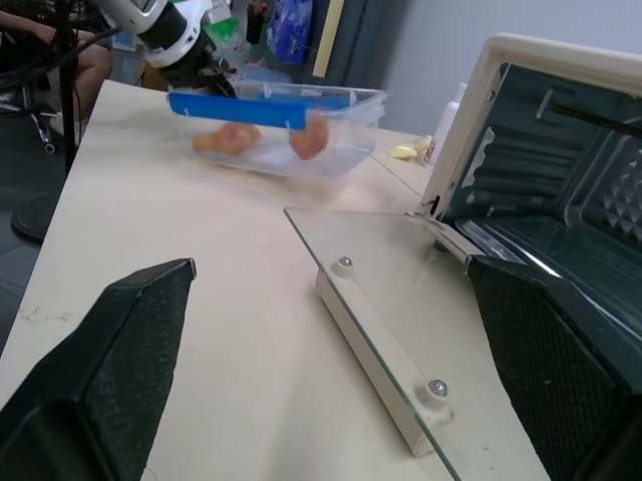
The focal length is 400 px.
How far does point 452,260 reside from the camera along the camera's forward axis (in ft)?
1.25

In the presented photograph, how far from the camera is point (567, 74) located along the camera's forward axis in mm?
258

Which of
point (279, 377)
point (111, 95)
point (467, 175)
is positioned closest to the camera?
point (279, 377)

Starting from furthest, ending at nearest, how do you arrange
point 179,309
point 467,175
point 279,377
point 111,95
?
point 111,95, point 467,175, point 279,377, point 179,309

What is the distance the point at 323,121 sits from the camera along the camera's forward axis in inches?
13.86

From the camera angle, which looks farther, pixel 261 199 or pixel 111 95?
pixel 111 95

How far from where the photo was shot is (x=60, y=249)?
0.25 metres

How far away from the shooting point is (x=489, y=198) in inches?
15.02

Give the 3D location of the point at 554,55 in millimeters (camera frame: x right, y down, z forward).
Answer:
(158, -121, 258)

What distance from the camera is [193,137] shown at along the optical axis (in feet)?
1.42

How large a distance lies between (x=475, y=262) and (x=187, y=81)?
1.315 ft

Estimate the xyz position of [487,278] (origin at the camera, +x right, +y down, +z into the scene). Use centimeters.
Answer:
(4.0, 0.9, 9.3)

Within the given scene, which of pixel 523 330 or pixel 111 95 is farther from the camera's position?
pixel 111 95

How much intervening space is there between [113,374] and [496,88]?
1.120ft

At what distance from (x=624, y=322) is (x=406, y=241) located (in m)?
0.18

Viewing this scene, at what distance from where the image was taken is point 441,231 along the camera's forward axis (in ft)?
1.12

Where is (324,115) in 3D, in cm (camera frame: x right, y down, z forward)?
(0.8, -10.9, 34.8)

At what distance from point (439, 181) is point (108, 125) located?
1.212 ft

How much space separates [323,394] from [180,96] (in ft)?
1.07

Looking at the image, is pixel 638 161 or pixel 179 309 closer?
pixel 179 309

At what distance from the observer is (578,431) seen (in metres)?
0.06

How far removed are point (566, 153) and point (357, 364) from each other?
334 millimetres

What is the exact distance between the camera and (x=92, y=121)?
0.44 meters
